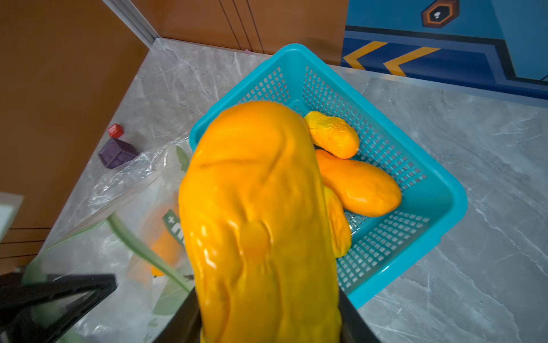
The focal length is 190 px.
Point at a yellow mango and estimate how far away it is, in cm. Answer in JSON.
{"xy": [335, 137], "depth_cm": 31.5}
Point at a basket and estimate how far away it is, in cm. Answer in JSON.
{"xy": [294, 80], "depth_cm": 38.6}
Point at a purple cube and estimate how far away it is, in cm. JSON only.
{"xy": [118, 151], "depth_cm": 46.0}
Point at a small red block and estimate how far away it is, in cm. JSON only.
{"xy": [115, 130], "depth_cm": 53.0}
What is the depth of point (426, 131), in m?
0.35
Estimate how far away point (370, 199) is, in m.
0.29
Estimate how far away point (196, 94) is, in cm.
51.3
